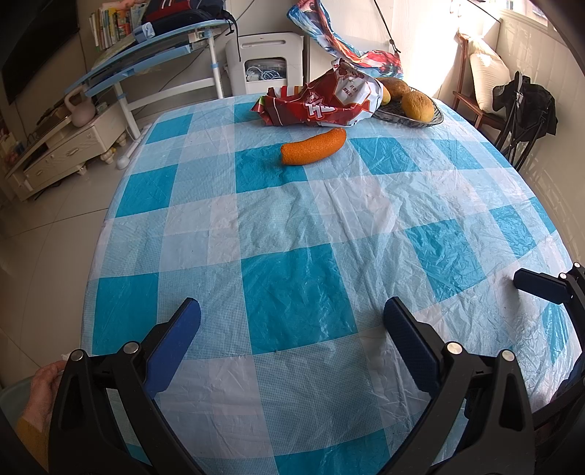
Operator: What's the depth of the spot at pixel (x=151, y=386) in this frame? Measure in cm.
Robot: 5.5 cm.
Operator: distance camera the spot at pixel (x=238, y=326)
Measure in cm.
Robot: 10.7 cm.
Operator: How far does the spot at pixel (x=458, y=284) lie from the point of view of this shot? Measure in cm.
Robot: 11.5 cm.
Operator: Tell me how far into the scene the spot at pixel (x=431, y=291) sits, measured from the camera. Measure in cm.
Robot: 11.4 cm.
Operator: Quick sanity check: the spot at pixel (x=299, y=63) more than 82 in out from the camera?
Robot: No.
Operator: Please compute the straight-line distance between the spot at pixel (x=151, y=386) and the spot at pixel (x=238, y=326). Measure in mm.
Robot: 57 mm.
